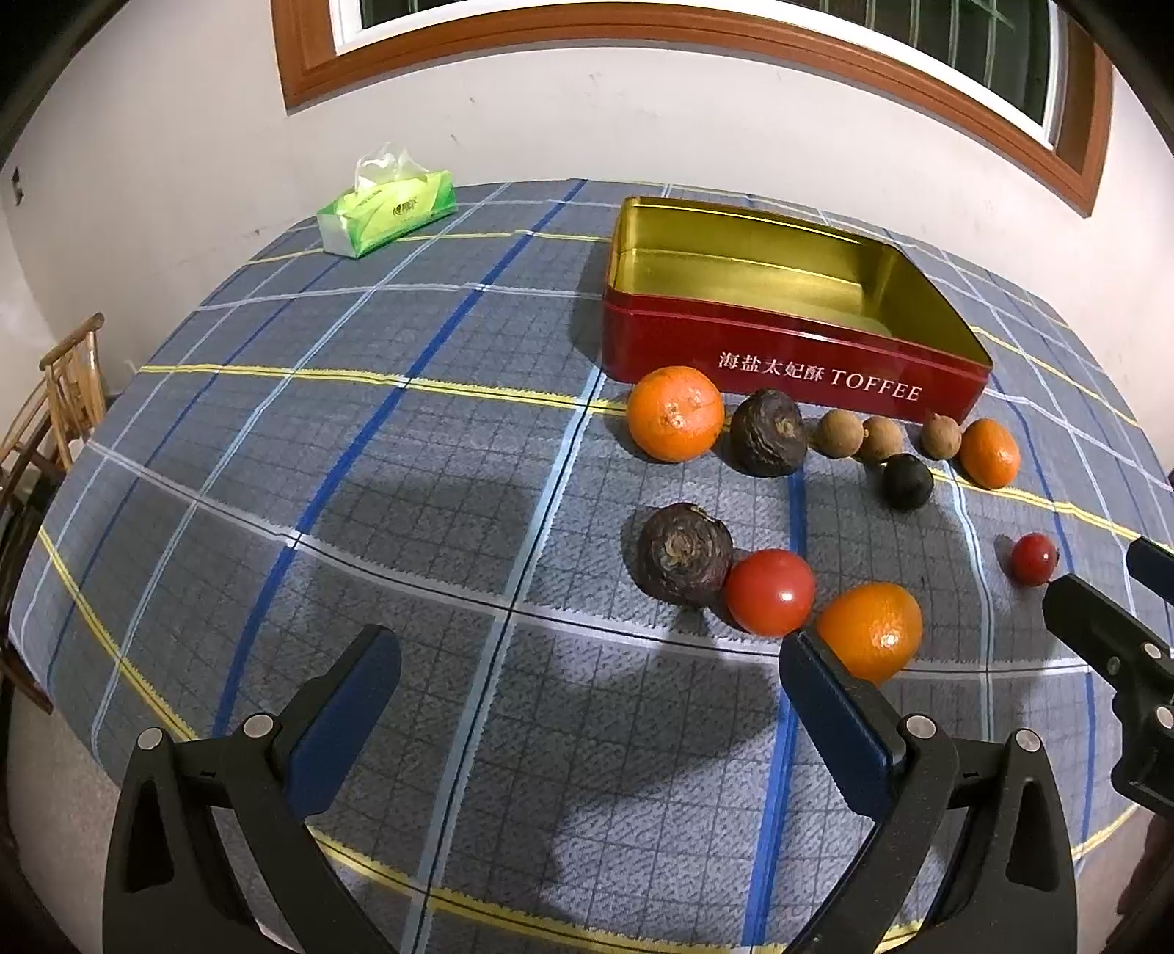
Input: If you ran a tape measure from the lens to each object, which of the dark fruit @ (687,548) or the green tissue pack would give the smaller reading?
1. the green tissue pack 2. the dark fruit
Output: 2
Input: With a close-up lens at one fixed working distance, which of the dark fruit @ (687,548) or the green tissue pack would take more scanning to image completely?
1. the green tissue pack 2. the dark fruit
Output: 1
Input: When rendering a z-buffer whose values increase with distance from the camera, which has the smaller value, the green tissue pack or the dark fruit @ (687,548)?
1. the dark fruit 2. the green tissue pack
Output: 1
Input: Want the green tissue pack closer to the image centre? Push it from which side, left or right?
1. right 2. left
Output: 2
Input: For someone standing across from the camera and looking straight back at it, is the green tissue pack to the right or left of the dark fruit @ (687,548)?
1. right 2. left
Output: 1
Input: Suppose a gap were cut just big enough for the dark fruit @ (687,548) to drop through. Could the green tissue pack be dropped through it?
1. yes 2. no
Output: 2
